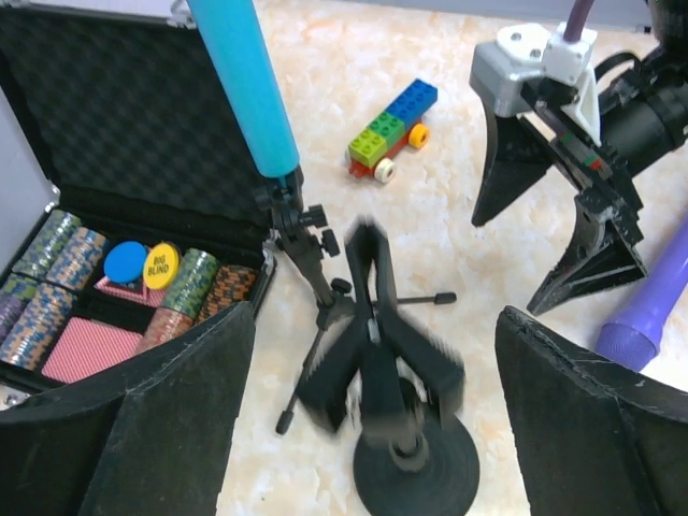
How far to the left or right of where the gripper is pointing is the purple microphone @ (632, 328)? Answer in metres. 0.226 metres right
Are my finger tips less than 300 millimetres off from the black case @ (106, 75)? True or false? False
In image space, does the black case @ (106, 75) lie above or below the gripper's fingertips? Above
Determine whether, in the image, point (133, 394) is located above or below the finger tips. Below
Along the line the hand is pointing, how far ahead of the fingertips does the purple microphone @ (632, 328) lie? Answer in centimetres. Approx. 12.9 centimetres
